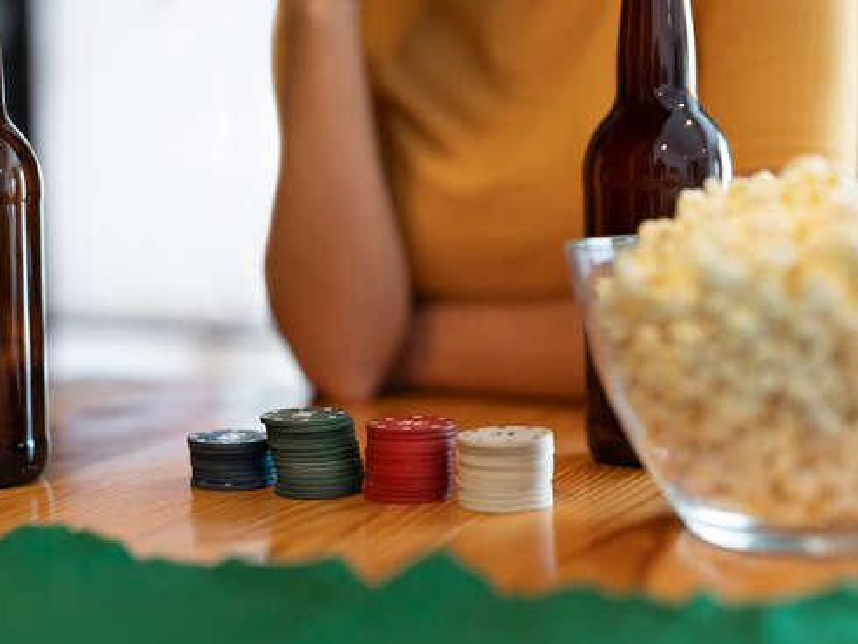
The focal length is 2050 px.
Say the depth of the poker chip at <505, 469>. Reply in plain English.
Close to 0.849 m.

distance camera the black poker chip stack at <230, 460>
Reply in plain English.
Close to 0.911 m.

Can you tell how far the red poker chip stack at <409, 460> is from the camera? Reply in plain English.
0.872 m, roughly.

